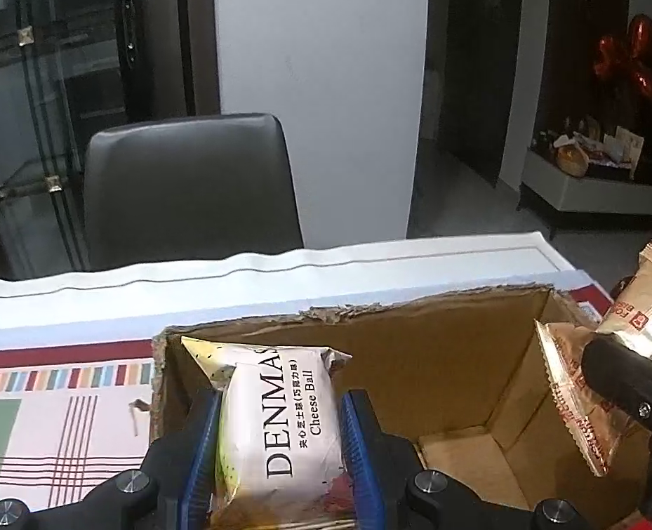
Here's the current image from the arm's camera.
[INFO] extra camera distance the spot at pixel (439, 276) compared to the spot at pixel (500, 484) (centimeters): 24
[INFO] deeper object, the spot at pixel (208, 351) vs the spot at pixel (534, 186): spot at pixel (534, 186)
[INFO] camera-nearest of the spot at pixel (23, 401) and the spot at pixel (275, 71): spot at pixel (23, 401)
[INFO] the spot at pixel (543, 350) depth (centimeters): 15
